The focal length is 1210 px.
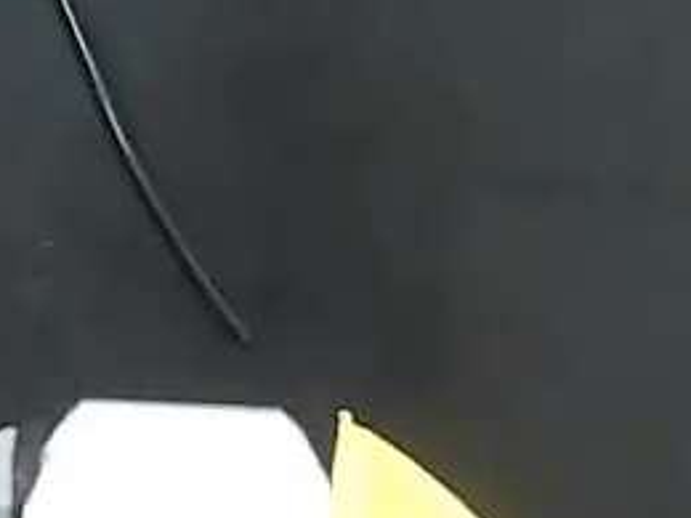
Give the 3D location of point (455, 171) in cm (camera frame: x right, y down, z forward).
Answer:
(3.5, -2.8, 40.5)

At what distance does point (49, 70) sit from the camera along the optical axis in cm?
33.9

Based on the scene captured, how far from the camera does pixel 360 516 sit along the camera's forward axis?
0.397ft

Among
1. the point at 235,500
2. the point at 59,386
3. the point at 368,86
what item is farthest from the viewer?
the point at 368,86

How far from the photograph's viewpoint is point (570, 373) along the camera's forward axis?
16.41 inches

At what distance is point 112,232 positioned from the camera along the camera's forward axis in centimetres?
34.3

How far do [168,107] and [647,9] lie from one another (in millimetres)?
189

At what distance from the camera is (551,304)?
41.7cm

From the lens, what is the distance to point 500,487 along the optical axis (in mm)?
399

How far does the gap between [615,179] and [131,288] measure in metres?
0.18

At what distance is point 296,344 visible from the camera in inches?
14.49

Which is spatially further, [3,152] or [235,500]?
[3,152]

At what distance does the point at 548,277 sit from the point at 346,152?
83mm

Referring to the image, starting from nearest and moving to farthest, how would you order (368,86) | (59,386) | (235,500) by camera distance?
(235,500) → (59,386) → (368,86)

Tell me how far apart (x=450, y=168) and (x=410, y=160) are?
1.5cm

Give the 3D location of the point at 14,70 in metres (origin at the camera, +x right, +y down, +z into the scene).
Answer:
(-0.093, -0.054, 0.334)

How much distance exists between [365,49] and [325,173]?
44 mm

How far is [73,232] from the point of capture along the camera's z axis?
337 mm

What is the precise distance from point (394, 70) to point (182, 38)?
0.242 ft

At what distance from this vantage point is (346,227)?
0.38m

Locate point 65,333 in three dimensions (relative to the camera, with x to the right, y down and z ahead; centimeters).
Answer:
(-7.8, 2.1, 33.2)

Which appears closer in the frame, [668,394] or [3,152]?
[3,152]

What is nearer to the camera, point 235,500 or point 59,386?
point 235,500
